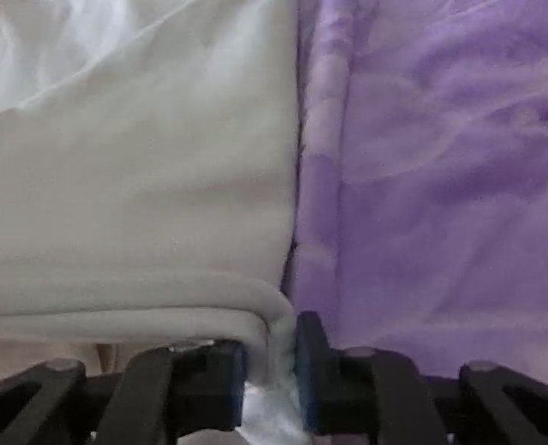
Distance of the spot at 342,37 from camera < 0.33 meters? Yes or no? Yes
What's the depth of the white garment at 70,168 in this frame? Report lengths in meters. Depth: 0.175 meters.
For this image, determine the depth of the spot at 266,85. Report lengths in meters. That's 0.200 meters.
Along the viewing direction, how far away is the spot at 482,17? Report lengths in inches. Somewhere near 7.9 inches.
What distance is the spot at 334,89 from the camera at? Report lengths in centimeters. Approximately 19.6 centimeters.
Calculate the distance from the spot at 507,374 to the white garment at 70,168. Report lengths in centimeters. ~14.5 centimeters
